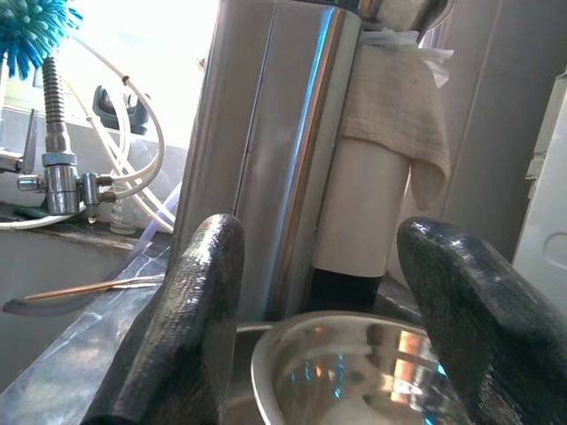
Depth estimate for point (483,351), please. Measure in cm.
6.2 centimetres
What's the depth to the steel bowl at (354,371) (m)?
0.159 metres
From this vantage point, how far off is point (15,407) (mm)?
154 millimetres
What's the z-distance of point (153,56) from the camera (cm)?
48.8 centimetres
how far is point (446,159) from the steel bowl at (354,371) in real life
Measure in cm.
26.1 centimetres
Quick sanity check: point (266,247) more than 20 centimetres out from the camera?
yes
